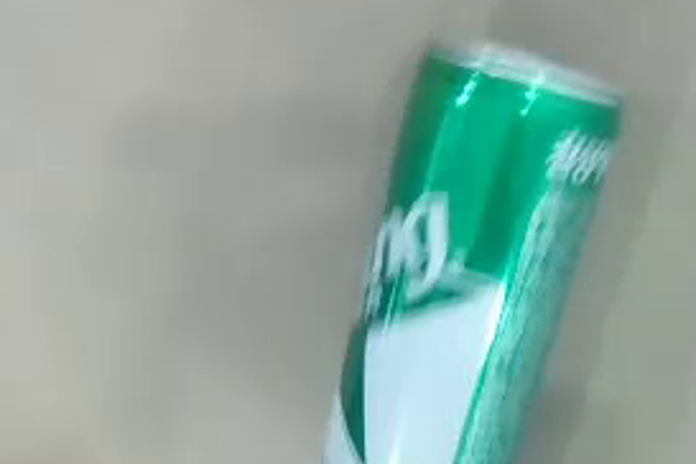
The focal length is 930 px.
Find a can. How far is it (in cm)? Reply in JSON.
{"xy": [511, 131], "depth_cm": 20.2}
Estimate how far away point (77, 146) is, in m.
0.28
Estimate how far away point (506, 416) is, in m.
0.23
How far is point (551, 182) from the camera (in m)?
0.21
